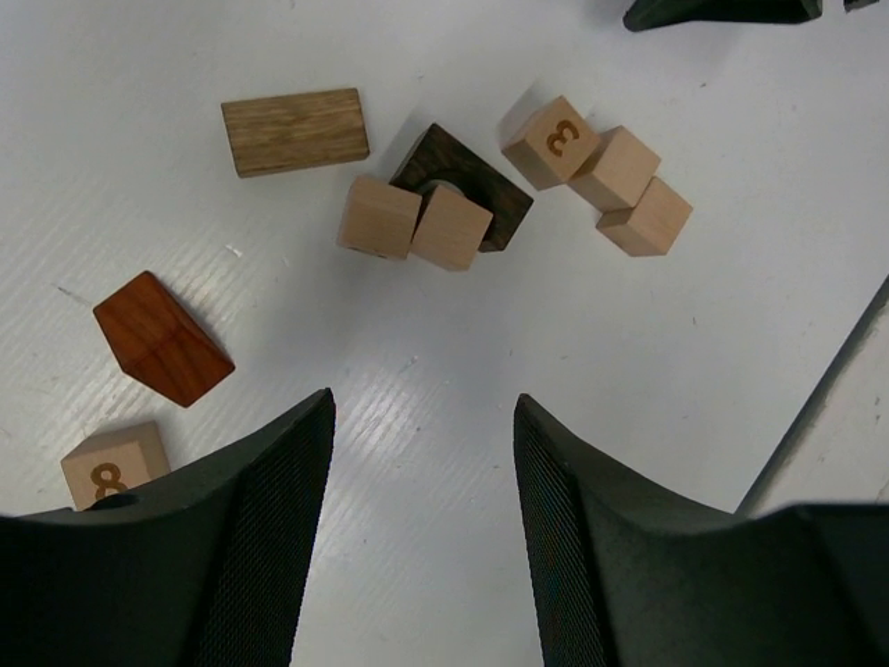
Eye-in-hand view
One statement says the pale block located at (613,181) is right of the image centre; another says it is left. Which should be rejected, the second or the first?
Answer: The second
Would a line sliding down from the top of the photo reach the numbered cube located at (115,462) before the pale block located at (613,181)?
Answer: No
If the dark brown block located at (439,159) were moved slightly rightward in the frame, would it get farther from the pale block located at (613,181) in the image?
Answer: No
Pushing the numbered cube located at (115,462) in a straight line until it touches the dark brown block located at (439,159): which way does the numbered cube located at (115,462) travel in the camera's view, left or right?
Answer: Right
